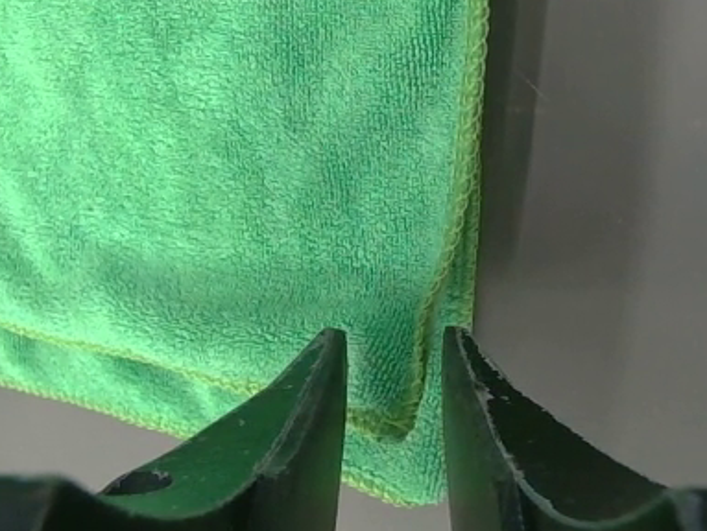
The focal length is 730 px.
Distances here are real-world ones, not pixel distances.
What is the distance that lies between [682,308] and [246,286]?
0.330 ft

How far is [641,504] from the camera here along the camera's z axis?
0.212 feet

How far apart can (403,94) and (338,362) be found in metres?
0.06

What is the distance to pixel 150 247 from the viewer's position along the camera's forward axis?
0.19 meters

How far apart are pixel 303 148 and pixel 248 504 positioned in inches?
4.29

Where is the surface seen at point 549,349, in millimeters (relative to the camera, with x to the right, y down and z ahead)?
(43, 19, 157)

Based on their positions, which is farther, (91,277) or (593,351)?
(91,277)

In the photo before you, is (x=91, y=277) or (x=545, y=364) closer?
(x=545, y=364)

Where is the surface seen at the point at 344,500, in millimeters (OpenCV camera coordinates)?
(-2, 62, 195)

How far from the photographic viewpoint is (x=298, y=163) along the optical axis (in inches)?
6.51

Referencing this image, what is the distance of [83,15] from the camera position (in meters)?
0.18

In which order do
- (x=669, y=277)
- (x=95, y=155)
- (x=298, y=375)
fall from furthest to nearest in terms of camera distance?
(x=95, y=155), (x=669, y=277), (x=298, y=375)

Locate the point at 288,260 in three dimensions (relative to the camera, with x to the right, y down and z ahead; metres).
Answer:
(-0.015, -0.001, 0.173)

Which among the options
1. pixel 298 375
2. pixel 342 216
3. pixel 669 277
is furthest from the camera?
pixel 342 216

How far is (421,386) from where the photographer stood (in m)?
0.17

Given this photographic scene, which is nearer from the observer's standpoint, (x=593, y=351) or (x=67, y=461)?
(x=593, y=351)

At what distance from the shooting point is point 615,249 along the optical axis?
145mm

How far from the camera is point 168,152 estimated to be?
17.9 centimetres

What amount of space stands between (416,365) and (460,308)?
0.058 feet

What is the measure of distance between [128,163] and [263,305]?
5.0cm

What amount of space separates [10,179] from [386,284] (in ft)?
0.37

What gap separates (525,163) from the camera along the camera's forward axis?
148mm

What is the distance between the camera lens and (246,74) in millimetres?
164
